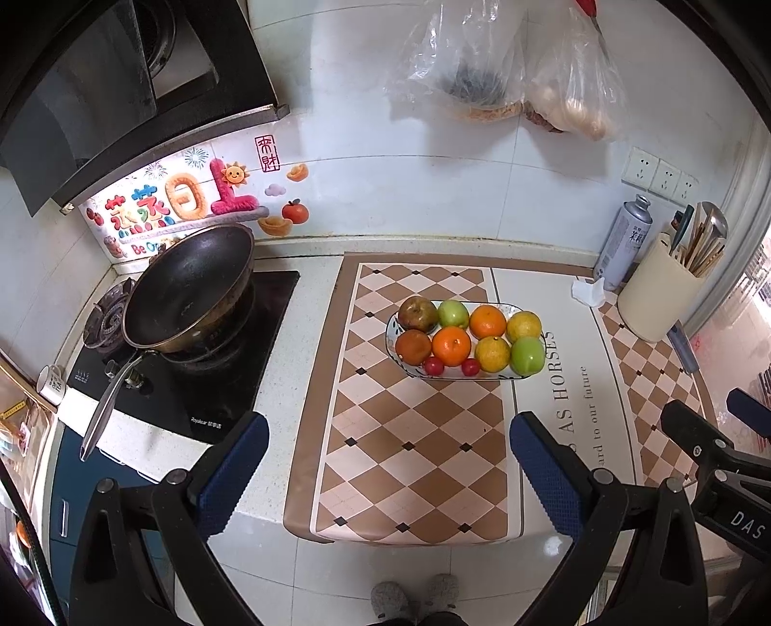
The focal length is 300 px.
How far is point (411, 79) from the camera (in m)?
0.261
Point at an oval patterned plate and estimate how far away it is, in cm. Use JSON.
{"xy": [394, 320], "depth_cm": 51.1}
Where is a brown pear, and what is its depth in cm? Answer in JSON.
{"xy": [417, 313], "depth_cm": 46.5}
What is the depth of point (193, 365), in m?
0.485
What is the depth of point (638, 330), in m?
0.474
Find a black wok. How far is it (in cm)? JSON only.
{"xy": [191, 287], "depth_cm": 53.4}
